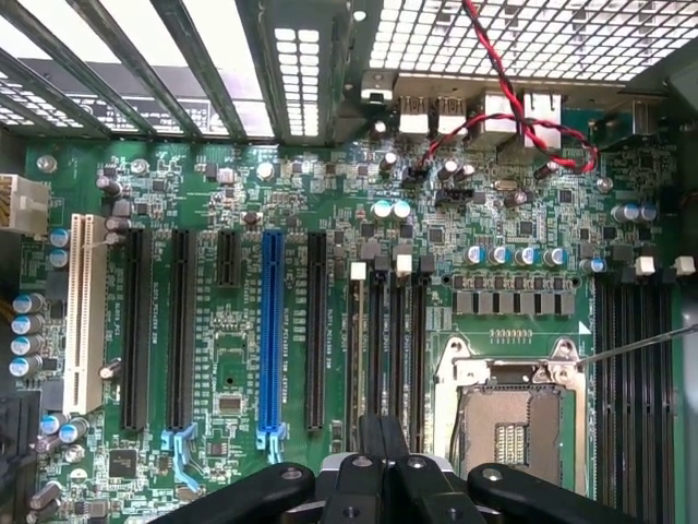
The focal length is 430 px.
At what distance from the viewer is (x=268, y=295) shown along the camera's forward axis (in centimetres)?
19.7

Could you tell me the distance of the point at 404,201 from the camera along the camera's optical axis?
0.665 feet

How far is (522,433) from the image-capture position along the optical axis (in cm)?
21.0

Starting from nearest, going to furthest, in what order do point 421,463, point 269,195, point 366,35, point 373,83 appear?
1. point 421,463
2. point 366,35
3. point 373,83
4. point 269,195

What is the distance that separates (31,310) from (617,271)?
0.270m

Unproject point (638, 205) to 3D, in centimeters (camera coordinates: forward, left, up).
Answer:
(22.0, -15.1, 3.2)

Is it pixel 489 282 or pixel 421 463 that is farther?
pixel 489 282

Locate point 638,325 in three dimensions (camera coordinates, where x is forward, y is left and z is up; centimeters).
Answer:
(21.4, -14.6, -3.0)

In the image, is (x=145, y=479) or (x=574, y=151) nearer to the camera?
(x=145, y=479)

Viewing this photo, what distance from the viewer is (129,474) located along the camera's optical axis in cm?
19.5

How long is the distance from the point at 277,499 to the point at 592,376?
190mm

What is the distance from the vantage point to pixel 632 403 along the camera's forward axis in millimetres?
213

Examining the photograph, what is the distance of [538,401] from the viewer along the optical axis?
0.688 feet

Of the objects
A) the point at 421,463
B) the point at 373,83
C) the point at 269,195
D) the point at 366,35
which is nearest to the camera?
the point at 421,463

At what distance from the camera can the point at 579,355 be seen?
214 millimetres

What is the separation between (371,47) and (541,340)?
0.157 m

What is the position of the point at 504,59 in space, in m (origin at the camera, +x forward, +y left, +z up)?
(0.166, -0.061, 0.081)

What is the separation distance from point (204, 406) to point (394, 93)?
169mm

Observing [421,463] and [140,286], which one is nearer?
[421,463]

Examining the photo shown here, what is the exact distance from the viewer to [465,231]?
213 millimetres

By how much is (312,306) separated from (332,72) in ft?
0.345

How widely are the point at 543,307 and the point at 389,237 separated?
0.270ft

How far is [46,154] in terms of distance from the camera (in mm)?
199
